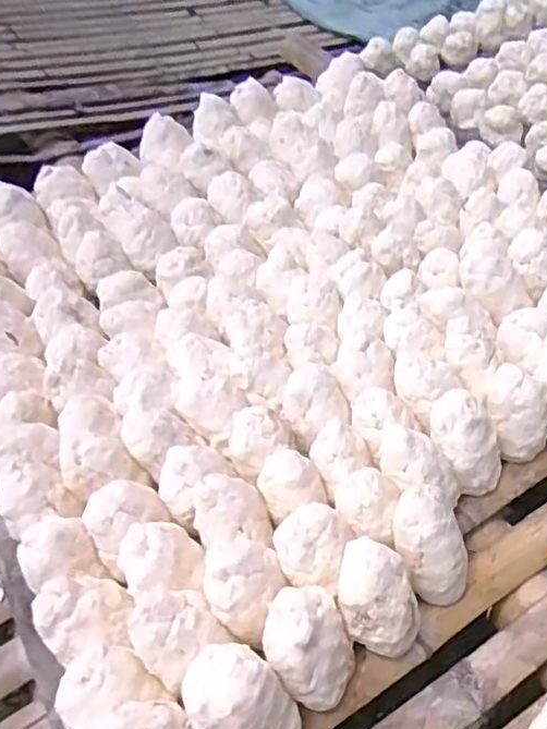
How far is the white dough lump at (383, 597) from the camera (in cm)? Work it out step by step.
Edge pixels: (357, 538), (394, 658)
Actual size ~ 11.6 cm
Apparent size = sqrt((394 - 357)**2 + (658 - 538)**2) = 126 px
Focal length ~ 660 px
Depth = focal length * actual size / apparent size = 660 * 11.6 / 126 = 60.8 cm
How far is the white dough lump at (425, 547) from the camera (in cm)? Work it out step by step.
Edge pixels: (410, 487), (450, 604)
Actual size ~ 12.1 cm
Apparent size = sqrt((450 - 410)**2 + (604 - 487)**2) = 124 px
Depth = focal length * actual size / apparent size = 660 * 12.1 / 124 = 64.4 cm
